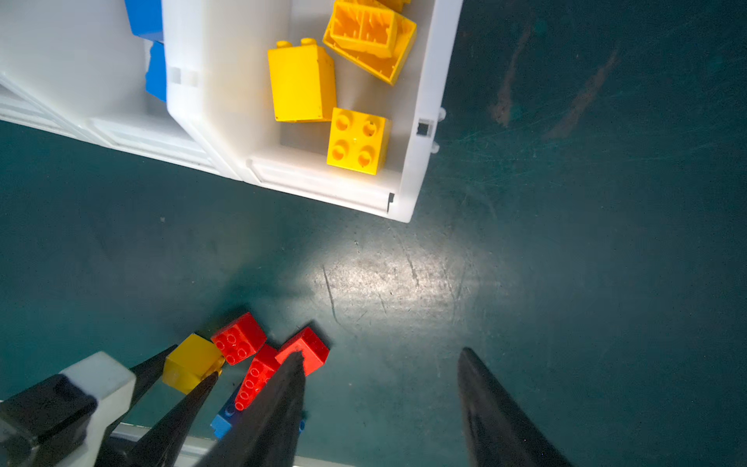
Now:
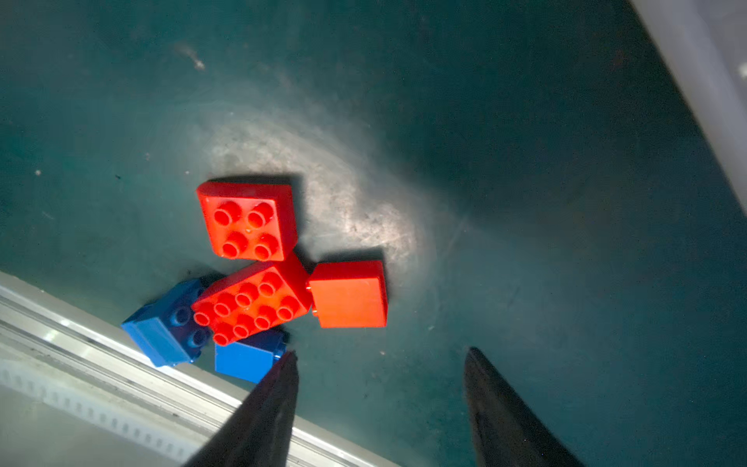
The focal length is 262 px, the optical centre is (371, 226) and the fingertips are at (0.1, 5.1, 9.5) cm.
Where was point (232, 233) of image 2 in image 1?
[228, 350]
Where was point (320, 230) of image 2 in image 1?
[275, 326]
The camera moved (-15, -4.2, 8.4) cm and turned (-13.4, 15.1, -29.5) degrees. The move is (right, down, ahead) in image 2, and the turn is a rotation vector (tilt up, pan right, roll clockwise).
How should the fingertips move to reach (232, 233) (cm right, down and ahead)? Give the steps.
Match in image 1: (228, 350)
Lens distortion: small
Without the rotation = (228, 350) rotated by (13.4, -15.1, 29.5) degrees = (96, 185)
Shift in x = 96 - 232 = -136 px
Pixels from centre = 96 - 371 = -275 px
Depth = (focal length * move right - pixels from centre * move ahead) / shift = (262 * (-15) - (-275) * 8.4) / (-136) = (-3930 - (-2310)) / (-136) = -1620 / (-136) = 11.9 cm
Right of the camera = (x - centre x) * depth / focal length = (232 - 371) * 11.9 / 262 = -6.3 cm
Down from the camera = (y - centre y) * depth / focal length = (233 - 226) * 11.9 / 262 = 0.3 cm
Offset = (right, down, depth) - fingertips = (-6.3, 0.3, 11.9) - (0.1, 5.1, 9.5) = (-6.4, -4.8, 2.4) cm
If I closed now, would that point be between the fingertips? no
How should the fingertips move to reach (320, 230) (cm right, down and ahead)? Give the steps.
Match in image 1: (275, 326)
Lens distortion: small
Without the rotation = (275, 326) rotated by (13.4, -15.1, 29.5) degrees = (167, 188)
Shift in x = 167 - 320 = -153 px
Pixels from centre = 167 - 371 = -204 px
Depth = (focal length * move right - pixels from centre * move ahead) / shift = (262 * (-15) - (-204) * 8.4) / (-153) = (-3930 - (-1713.6)) / (-153) = -2216.4 / (-153) = 14.5 cm
Right of the camera = (x - centre x) * depth / focal length = (320 - 371) * 14.5 / 262 = -2.8 cm
Down from the camera = (y - centre y) * depth / focal length = (230 - 226) * 14.5 / 262 = 0.2 cm
Offset = (right, down, depth) - fingertips = (-2.8, 0.2, 14.5) - (0.1, 5.1, 9.5) = (-2.9, -4.9, 5.0) cm
If I closed now, would that point be between the fingertips? no
